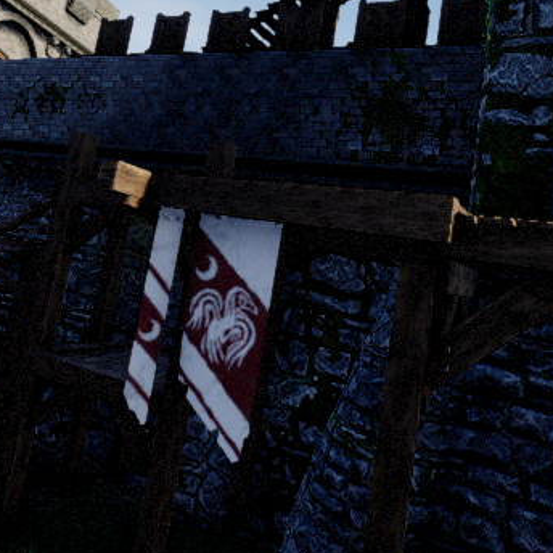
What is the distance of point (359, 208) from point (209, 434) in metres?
8.27

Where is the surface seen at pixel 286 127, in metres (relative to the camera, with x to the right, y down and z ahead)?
(0.22, -3.30, 10.94)

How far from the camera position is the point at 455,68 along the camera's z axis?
9.61 meters

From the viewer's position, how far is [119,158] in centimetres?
1286

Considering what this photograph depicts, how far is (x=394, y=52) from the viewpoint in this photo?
10.1 metres

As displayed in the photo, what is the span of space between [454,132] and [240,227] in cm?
557

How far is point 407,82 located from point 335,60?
1686 mm

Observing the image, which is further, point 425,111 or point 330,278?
point 330,278

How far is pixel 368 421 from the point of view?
6.94 m

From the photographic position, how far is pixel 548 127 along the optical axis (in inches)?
277

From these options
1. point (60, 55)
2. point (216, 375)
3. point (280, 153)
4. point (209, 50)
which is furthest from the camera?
point (60, 55)

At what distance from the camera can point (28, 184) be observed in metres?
14.3

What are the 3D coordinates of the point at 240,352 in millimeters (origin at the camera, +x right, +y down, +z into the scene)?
(-426, 828, 6139)

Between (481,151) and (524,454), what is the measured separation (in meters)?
4.00

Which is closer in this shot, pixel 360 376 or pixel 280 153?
pixel 360 376

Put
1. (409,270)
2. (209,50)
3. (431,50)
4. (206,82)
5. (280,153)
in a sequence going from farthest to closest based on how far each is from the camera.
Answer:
1. (209,50)
2. (206,82)
3. (280,153)
4. (431,50)
5. (409,270)

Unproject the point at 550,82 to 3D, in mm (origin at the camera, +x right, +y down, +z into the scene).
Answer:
(3867, -2753, 7024)

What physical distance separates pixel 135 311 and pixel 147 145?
410 cm

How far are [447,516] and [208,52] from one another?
11416 millimetres

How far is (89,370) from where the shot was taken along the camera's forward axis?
28.8ft

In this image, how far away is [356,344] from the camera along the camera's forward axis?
1073 centimetres

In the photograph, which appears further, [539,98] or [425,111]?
[425,111]

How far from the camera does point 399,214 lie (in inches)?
192
